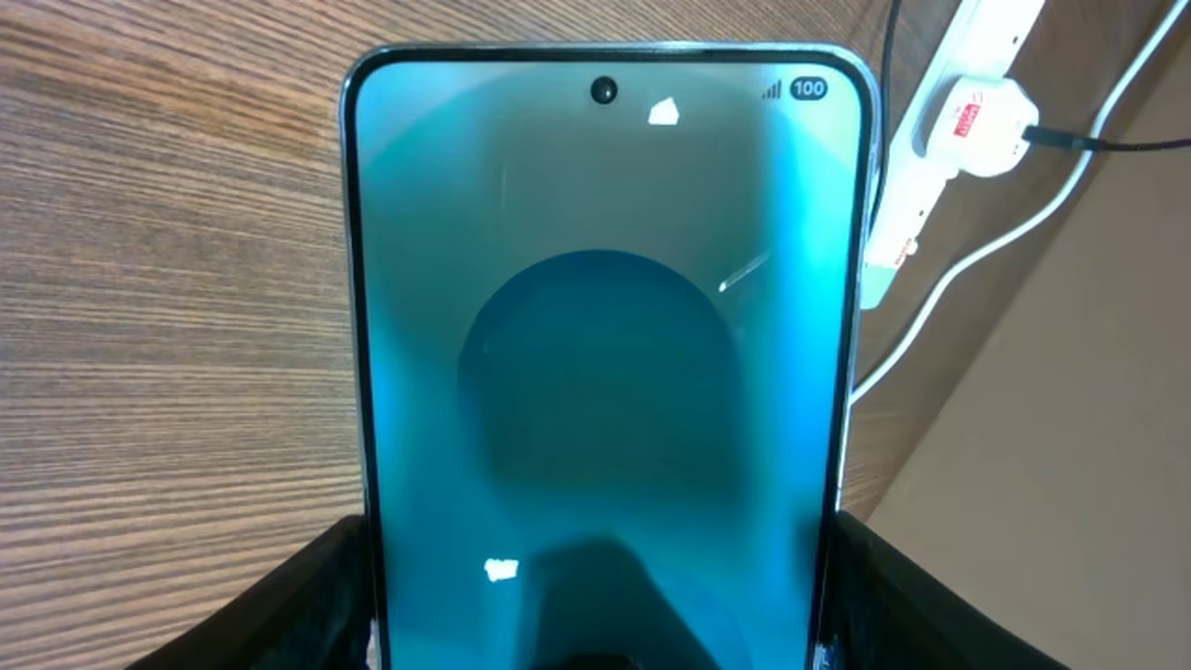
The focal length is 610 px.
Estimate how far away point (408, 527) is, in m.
0.090
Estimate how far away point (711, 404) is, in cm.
8.5
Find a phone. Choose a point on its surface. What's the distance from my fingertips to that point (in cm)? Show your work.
Where the fingertips would meet: at (591, 550), depth ≈ 9.5 cm
Phone: at (605, 194), depth ≈ 7.9 cm
Forward = object depth − fingertip depth = 7.9 − 9.5 = -1.6 cm
Right of the fingertips ≈ 0.2 cm
Down from the fingertips ≈ -5.2 cm
Total distance = √(forward² + right² + down²) = √((-1.6)² + 0.2² + (-5.2)²) = 5.4 cm
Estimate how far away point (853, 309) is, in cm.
8.2
